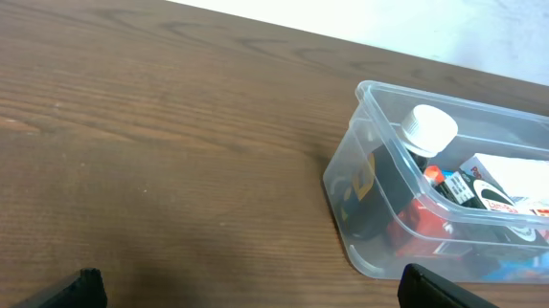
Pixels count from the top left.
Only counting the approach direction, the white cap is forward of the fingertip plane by 4in.
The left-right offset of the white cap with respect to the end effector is 4in to the right.
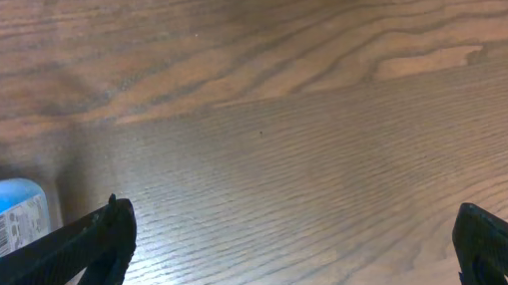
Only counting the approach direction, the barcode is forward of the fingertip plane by 3in.
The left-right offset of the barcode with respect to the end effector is 7in to the left.
